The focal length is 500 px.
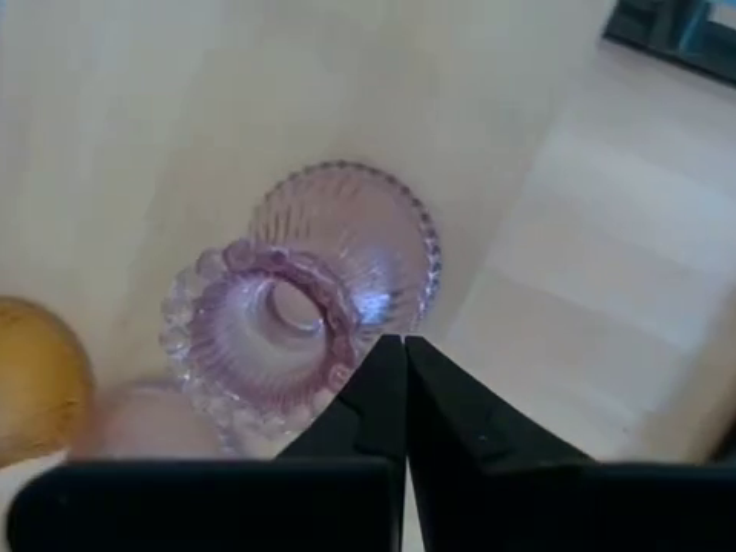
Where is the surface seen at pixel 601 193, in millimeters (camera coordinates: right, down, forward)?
(141, -49, 301)

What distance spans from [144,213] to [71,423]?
94 millimetres

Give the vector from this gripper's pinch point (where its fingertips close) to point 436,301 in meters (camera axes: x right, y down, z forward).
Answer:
(0.015, -0.009, 0.066)

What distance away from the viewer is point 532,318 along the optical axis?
0.32 m

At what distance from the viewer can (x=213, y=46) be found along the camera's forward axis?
167 mm

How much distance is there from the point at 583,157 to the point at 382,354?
256mm

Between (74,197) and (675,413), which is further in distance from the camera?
(675,413)

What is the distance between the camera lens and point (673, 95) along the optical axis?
28.5 cm

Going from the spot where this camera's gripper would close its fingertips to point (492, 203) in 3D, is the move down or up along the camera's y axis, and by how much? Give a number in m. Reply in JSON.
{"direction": "up", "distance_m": 0.042}

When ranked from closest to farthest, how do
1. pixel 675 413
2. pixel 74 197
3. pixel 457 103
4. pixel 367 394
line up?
1. pixel 367 394
2. pixel 457 103
3. pixel 74 197
4. pixel 675 413

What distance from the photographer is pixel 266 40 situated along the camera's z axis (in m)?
0.17

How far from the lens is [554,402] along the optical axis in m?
0.33

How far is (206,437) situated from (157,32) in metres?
0.15

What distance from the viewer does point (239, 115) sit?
171 mm

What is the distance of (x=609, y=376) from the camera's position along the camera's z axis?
1.065 ft

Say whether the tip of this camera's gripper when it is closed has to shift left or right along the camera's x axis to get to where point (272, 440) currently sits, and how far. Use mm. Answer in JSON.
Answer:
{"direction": "left", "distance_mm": 47}

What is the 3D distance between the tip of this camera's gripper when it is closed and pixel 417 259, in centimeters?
6.6

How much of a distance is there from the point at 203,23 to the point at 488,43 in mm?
95

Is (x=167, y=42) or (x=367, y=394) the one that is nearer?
(x=367, y=394)

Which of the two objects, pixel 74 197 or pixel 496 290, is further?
pixel 496 290

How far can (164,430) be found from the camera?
20.0 centimetres

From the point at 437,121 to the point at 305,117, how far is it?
0.146 feet

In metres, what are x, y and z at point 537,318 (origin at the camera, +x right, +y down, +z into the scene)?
(0.109, 0.027, 0.322)

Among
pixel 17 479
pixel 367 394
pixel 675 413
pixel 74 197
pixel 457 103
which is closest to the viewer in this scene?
pixel 367 394

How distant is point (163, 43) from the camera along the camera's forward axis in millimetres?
169

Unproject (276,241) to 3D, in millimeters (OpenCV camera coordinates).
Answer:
(-32, -12, 173)

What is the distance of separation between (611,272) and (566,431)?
0.364 feet
